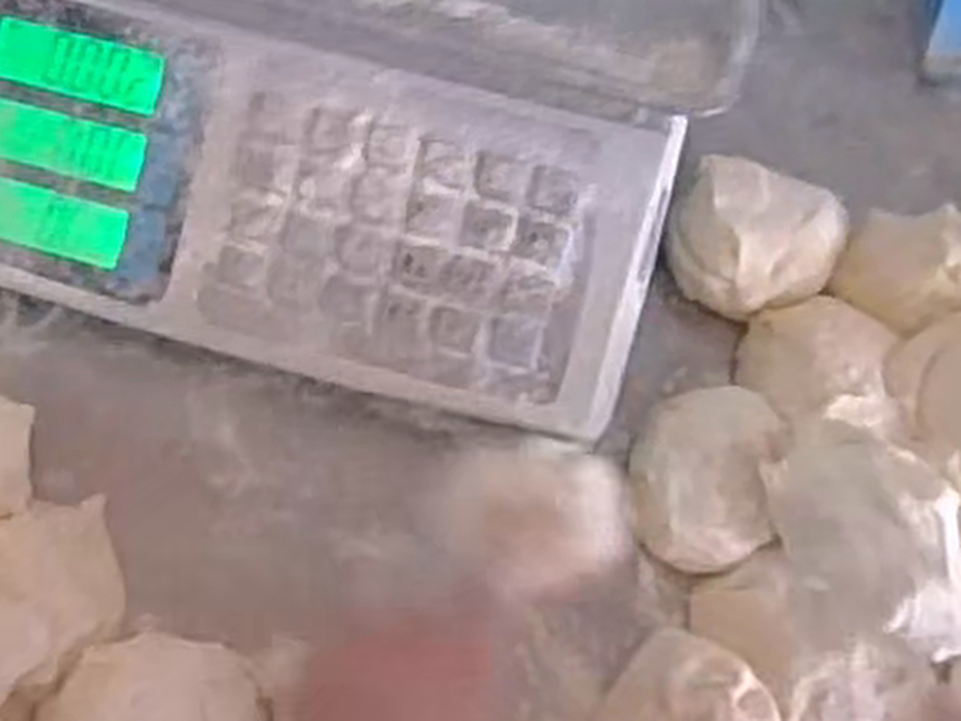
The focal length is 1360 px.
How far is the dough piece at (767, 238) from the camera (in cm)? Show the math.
Edge pixels: (670, 213), (831, 276)
True size ≈ 7.0 cm
Apparent size = √((831 - 670)² + (276 - 213)²) = 173 px
Distance from the camera = focal length × true size / apparent size = 1360 × 7.0 / 173 = 55.0 cm
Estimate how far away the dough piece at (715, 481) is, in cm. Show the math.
Edge pixels: (705, 387), (705, 575)
True size ≈ 7.1 cm
Apparent size = 575 - 387 = 188 px
Distance from the camera = focal length × true size / apparent size = 1360 × 7.1 / 188 = 51.4 cm
